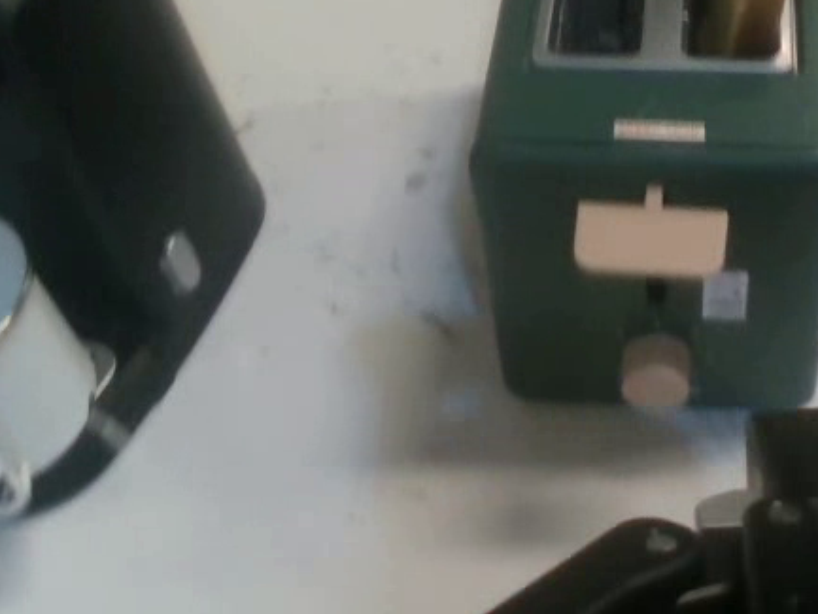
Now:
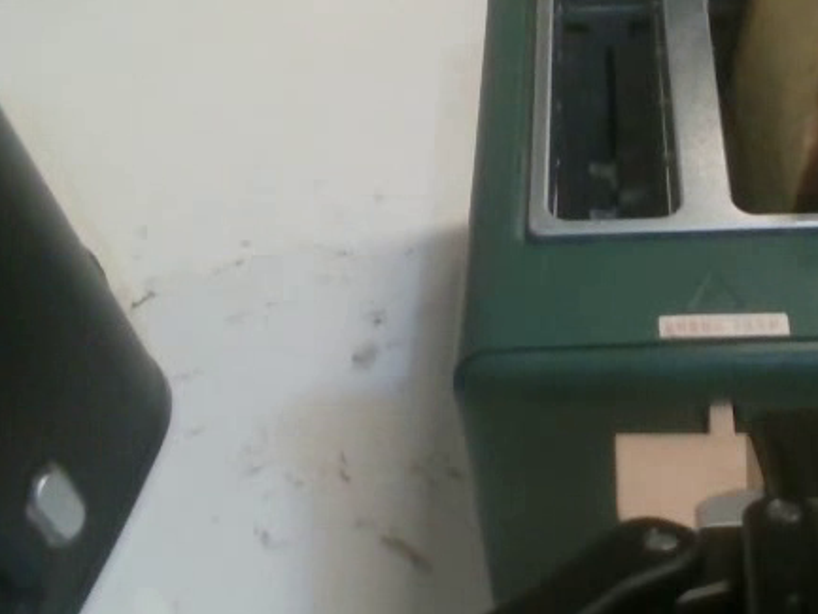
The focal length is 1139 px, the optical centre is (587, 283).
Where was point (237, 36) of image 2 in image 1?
out of view
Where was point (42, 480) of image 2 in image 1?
[172, 241]
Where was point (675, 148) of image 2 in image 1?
[646, 9]
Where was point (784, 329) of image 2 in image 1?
[702, 137]
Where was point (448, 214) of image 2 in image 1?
hidden
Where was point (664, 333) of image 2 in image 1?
[617, 134]
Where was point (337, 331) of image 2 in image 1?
[395, 161]
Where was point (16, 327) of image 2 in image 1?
[158, 123]
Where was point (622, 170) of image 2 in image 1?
[628, 41]
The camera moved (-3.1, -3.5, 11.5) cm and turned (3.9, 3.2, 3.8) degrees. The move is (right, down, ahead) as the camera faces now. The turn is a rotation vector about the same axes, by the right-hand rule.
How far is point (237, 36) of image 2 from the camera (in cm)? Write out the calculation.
In image 1: out of view, so can't triangulate
Depth ≈ 62.1 cm
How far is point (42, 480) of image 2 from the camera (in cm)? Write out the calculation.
In image 1: (172, 241)
Lens distortion: small
With the camera's turn undone = (172, 241) rotated by (-3.9, -3.2, -3.8) degrees = (99, 349)
Disparity in y = 349 - 480 = -131 px
Pixels from centre = 349 - 283 = 66 px
Depth = (focal length · move down - pixels from centre · move ahead) / disparity = (1139 · (-3.5) - 66 · 11.5) / (-131) = (-3986.5 - 759) / (-131) = -4745.5 / (-131) = 36.2 cm
